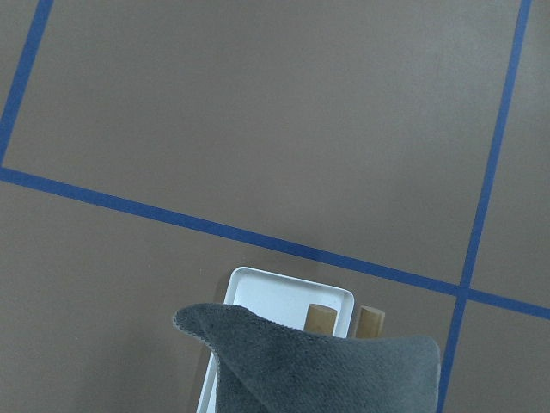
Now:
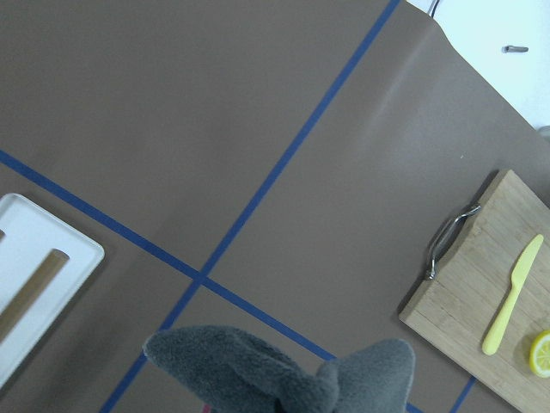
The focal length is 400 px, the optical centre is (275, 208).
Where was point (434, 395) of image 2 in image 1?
out of view
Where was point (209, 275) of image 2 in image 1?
[471, 286]
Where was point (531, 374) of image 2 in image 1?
out of view
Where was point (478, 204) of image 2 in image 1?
out of view
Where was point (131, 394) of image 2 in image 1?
out of view
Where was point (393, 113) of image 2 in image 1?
out of view
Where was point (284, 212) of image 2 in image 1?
[520, 184]
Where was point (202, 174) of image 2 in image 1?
[423, 173]
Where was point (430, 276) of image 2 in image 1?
out of view
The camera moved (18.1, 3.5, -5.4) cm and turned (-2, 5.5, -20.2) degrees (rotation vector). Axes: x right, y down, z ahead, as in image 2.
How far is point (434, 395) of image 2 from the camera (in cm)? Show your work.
In image 1: out of view, so can't triangulate
Depth ≈ 53.0 cm
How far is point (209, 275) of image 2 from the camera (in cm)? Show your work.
In image 1: (471, 286)
Lens distortion: small
Without the rotation = (471, 286) rotated by (2, -5.5, 20.2) degrees = (390, 323)
Parallax in x = 390 − 209 = 181 px
Pixels from centre = 390 − 275 = 115 px
Depth = (focal length × move right − pixels from centre × move ahead) ÷ parallax = (400 × 18.1 − 115 × (-5.4)) ÷ 181 = (7240 − (-621)) ÷ 181 = 7861 ÷ 181 = 43.4 cm
